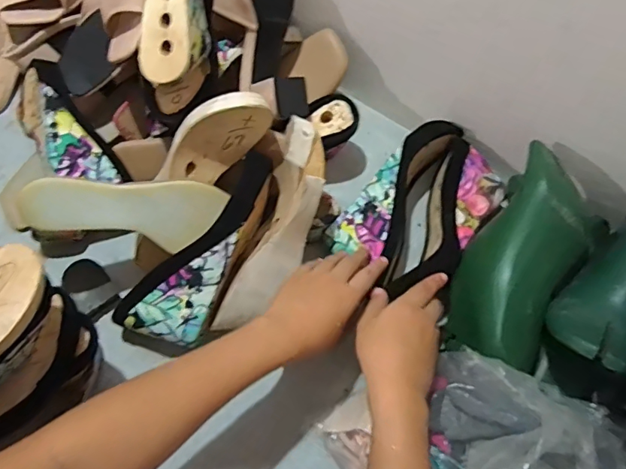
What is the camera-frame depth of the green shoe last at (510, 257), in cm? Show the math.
Edge pixels: (548, 148), (455, 343)
Actual span across the view ≈ 21.8 cm
Span in pixels = √((548 - 455)² + (343 - 148)²) = 216 px
Focal length ≈ 490 px
Depth = focal length × actual span / span in pixels = 490 × 21.8 / 216 = 49.5 cm
